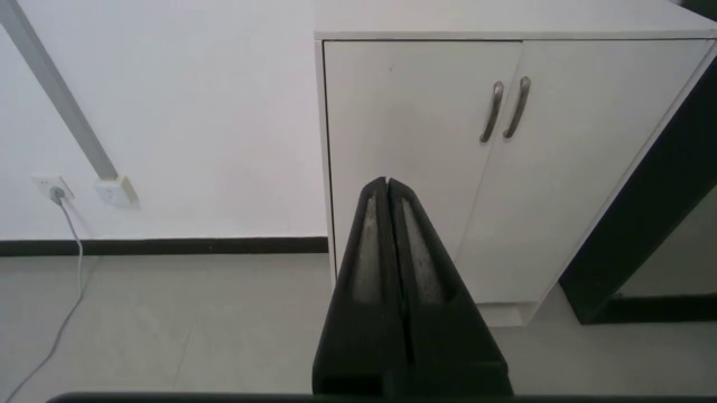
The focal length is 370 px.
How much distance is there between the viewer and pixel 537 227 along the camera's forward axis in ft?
2.195

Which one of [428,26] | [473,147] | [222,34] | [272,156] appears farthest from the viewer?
[272,156]

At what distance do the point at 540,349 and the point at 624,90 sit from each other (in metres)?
0.695

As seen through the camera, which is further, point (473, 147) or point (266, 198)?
point (266, 198)

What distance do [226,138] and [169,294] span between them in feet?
1.606

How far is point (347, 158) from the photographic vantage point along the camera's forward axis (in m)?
0.532

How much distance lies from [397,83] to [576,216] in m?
0.433

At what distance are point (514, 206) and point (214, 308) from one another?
2.587 feet

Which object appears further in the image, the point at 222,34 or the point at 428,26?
the point at 222,34

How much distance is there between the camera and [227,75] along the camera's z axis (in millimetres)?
726

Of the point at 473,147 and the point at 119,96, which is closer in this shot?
the point at 473,147

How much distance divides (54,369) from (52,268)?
0.320 meters

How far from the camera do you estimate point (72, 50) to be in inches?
27.12

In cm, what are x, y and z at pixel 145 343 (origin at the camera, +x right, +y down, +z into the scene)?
(-53.0, 34.5, 91.8)

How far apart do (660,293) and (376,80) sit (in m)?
0.964

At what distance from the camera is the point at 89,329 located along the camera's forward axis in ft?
3.094

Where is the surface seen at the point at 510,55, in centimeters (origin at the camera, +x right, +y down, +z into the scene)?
(18.5, -18.1, 43.9)

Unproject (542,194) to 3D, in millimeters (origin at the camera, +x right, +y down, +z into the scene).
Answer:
(310, -20, 609)

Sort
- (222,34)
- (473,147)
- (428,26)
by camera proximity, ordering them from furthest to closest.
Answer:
(222,34)
(473,147)
(428,26)

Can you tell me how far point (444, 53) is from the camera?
1.415 feet

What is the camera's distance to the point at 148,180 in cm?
90.5

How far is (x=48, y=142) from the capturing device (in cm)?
82.6

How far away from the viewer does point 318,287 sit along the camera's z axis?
40.39 inches
